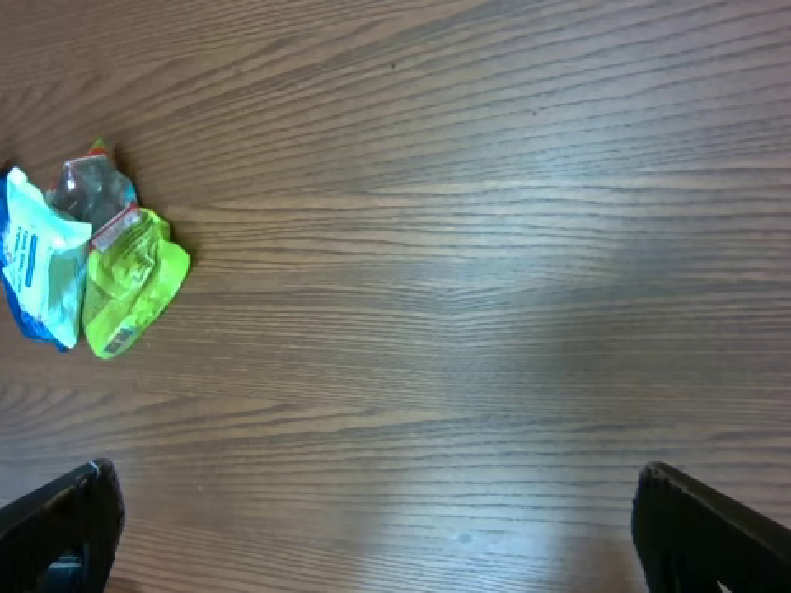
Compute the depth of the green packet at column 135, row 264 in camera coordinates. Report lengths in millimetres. About 431 millimetres.
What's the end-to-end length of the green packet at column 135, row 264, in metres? 0.108 metres.
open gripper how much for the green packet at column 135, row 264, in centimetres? I'd estimate 7.3 centimetres.
